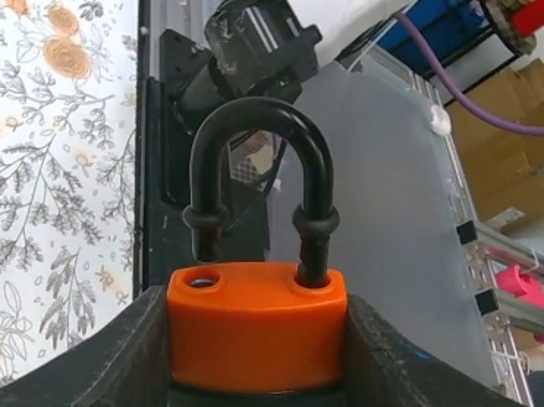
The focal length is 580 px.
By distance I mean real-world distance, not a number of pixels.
Please estimate how far pixel (235,92) lies from pixel (164,21).
7.2 inches.
checking depth order, pixel (235,92) or pixel (381,126) nearer the camera?
Pixel (235,92).
Say the depth of pixel (164,21).
22.9 inches.
how far away is pixel (144,106) from the camera in this shot
19.8 inches.
Q: distance between pixel (85,66) and pixel (304,30)?
7.3 inches.
Guess how far pixel (103,144) is from the lens.
17.9 inches.
Let me know the depth of pixel (304,30).
16.8 inches.
